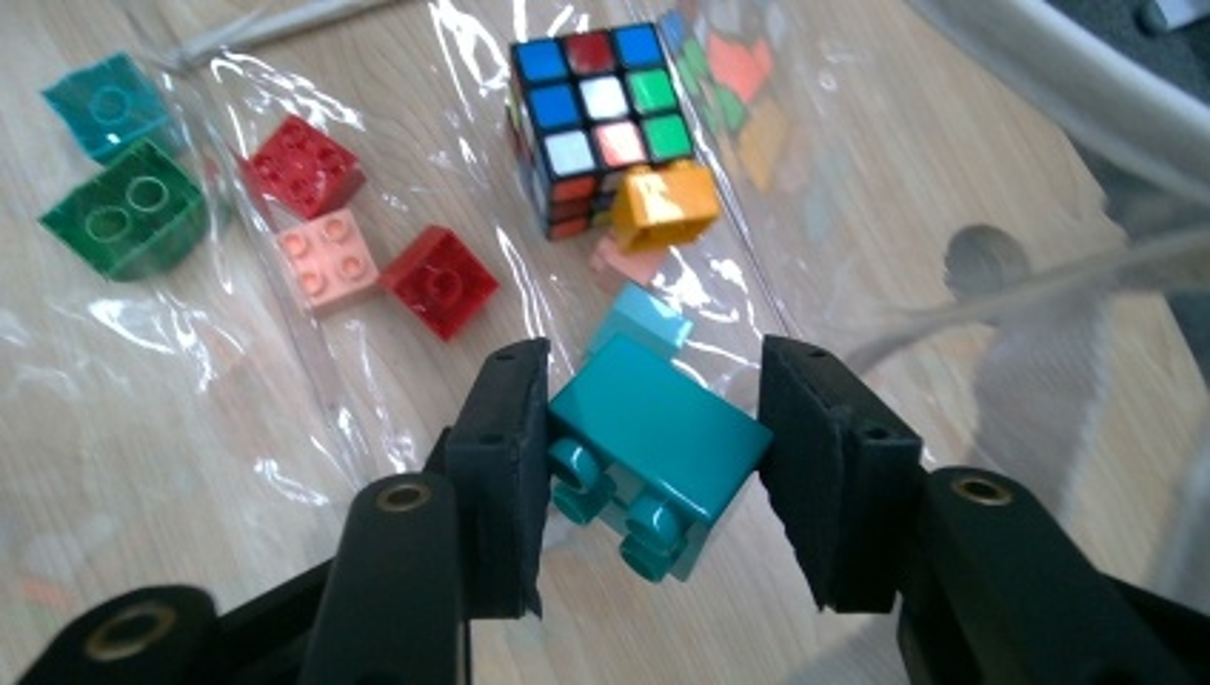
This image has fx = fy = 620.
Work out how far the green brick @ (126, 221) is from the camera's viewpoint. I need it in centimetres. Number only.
22.5
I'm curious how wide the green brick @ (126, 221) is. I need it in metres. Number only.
0.045
